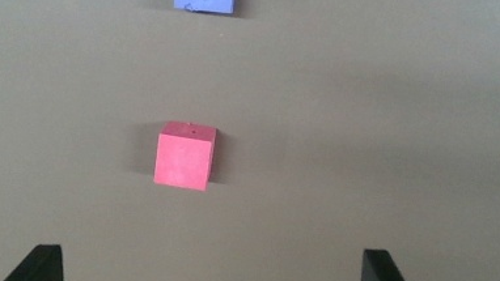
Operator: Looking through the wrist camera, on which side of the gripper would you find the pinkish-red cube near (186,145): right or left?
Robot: left
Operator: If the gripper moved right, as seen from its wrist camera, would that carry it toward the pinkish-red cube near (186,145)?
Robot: no
